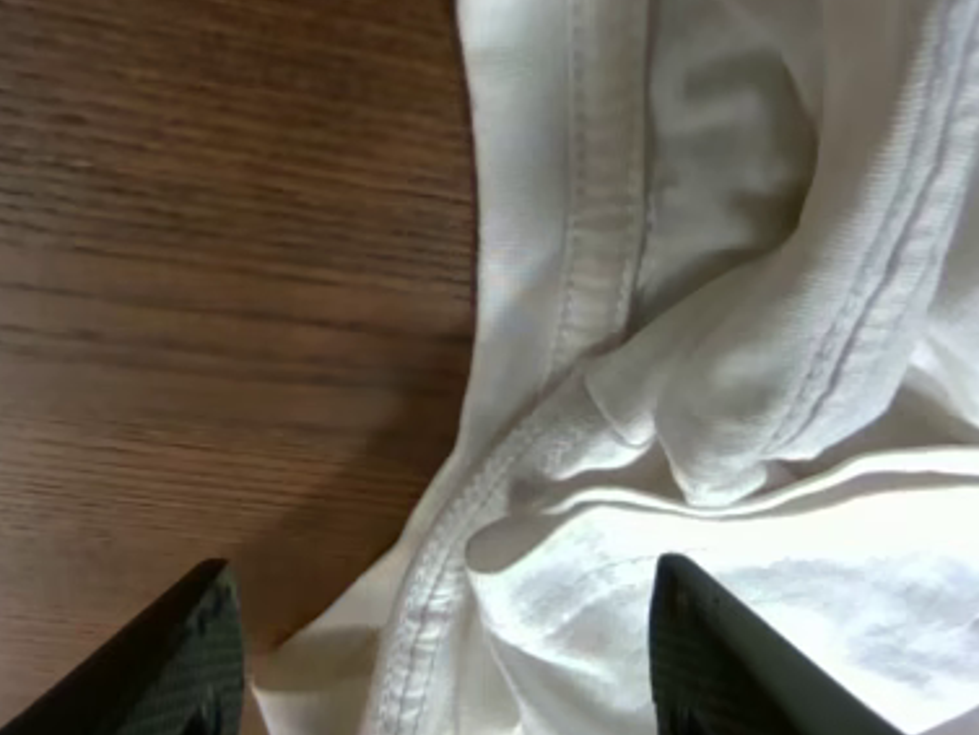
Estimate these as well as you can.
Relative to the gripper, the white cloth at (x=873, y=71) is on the right.
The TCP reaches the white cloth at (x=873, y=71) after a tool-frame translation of 41 mm right, 57 mm up and 12 mm forward.
